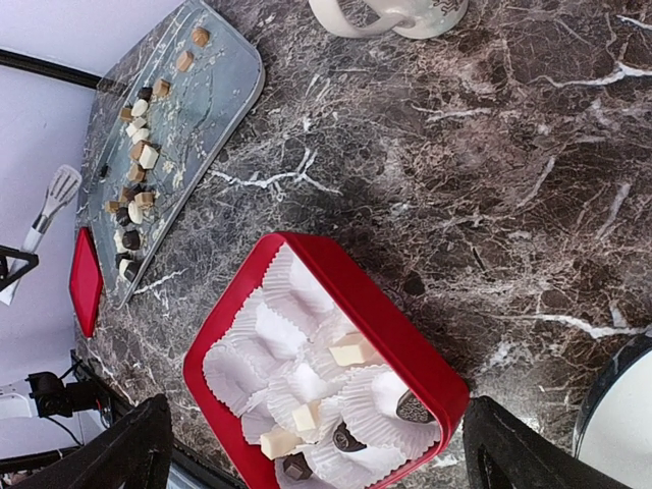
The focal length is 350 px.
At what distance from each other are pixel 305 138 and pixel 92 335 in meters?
0.622

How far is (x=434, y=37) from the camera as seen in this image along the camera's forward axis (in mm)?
232

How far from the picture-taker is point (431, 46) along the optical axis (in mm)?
233

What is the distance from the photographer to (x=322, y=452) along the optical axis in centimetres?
25.4

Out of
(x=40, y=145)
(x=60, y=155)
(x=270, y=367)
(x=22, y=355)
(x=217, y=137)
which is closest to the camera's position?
(x=270, y=367)

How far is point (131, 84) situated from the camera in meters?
0.568

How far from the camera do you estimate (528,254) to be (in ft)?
0.629

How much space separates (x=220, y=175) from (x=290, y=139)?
0.333 ft

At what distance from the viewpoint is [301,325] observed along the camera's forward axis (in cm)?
26.3

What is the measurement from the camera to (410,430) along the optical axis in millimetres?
213

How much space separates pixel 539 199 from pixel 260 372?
254 mm

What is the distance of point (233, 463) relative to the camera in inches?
9.97

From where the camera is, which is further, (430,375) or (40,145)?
(40,145)

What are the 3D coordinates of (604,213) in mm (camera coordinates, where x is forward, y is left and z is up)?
(162, -176, 19)

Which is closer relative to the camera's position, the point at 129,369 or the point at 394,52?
the point at 394,52

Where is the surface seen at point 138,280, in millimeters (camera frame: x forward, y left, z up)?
(457, 257, -51)

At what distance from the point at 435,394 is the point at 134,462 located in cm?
15.8
